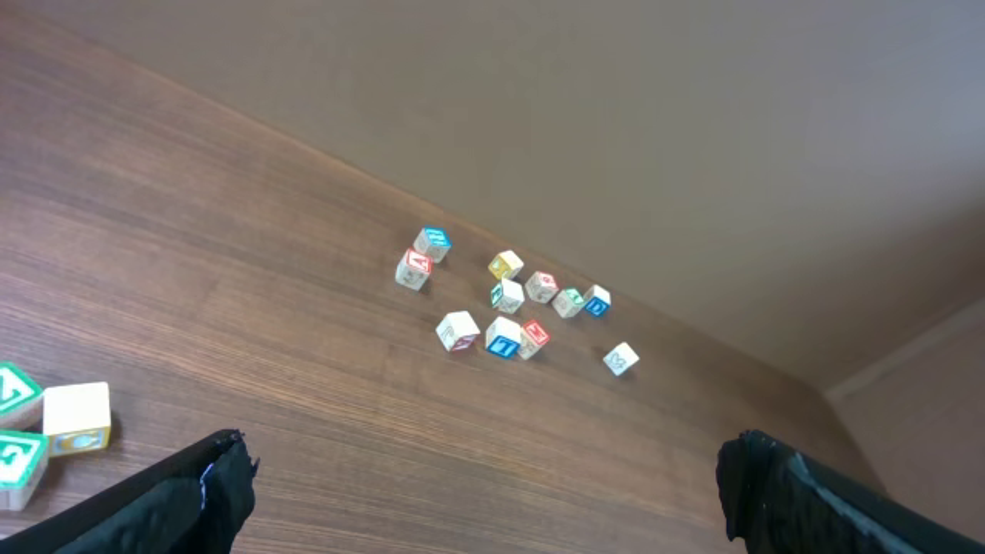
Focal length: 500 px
Q: In the gripper frame, how far must I translate up or down so I'm aligned with the green-faced cube at column 28, row 468? I need it in mm. Count down as positive.
A: 132
Q: Is the green-faced cube at column 28, row 468 left or right of the gripper, and by how much? I need it in mm. Positive means right.
A: -243
Q: what's the forward distance to the green-faced cube at column 28, row 468 from the fingertips along the gripper's axis
I need it in mm.
A: 118
